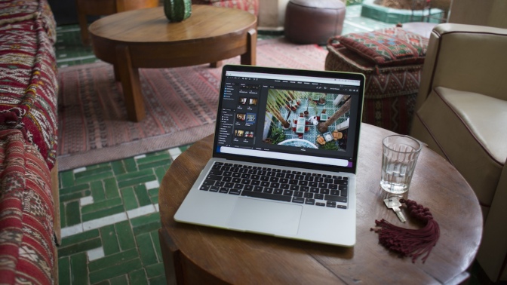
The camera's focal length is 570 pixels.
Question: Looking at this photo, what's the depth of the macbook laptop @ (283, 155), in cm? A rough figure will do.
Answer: The macbook laptop @ (283, 155) is at a depth of 110 cm.

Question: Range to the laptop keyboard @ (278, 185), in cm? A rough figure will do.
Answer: In this image, the depth of the laptop keyboard @ (278, 185) is roughly 105 cm.

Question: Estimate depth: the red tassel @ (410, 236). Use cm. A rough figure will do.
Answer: The red tassel @ (410, 236) lies at roughly 94 cm from the camera.

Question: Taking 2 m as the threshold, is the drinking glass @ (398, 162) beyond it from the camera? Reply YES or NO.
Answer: NO

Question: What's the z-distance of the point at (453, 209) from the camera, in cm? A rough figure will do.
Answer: The camera sees the point at (453, 209) at a depth of 100 cm.

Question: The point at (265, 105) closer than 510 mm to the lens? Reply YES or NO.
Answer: NO

